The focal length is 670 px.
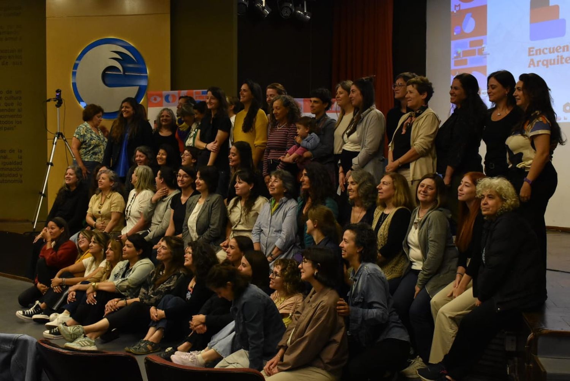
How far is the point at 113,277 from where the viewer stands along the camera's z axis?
214 inches

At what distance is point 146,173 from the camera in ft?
20.5

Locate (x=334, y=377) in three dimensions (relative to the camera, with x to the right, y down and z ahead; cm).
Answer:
(27, 100, 359)

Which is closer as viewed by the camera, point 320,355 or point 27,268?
point 320,355

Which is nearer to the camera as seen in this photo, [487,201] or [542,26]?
[487,201]

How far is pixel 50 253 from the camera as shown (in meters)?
6.10

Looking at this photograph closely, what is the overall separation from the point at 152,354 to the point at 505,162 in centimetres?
273

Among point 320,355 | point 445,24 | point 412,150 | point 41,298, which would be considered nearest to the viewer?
point 320,355

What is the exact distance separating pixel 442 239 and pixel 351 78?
20.7 feet

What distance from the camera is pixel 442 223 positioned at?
417 centimetres

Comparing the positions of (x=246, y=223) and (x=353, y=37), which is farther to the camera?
(x=353, y=37)

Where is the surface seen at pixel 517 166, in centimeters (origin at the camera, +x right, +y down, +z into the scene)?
(138, -14, 396)

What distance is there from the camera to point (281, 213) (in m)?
5.09

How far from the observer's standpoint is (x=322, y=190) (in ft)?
16.3

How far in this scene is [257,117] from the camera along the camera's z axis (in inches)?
235

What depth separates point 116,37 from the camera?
28.6ft

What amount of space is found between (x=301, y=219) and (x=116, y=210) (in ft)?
7.10

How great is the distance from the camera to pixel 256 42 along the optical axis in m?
9.98

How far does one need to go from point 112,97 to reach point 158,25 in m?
1.12

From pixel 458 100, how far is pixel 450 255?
44.6 inches

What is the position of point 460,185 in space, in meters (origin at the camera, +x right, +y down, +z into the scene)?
(1.08, -0.03, 4.11)

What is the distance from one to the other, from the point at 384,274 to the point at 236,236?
1.37 meters

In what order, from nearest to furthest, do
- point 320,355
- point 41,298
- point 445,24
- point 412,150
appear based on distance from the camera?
point 320,355
point 412,150
point 41,298
point 445,24
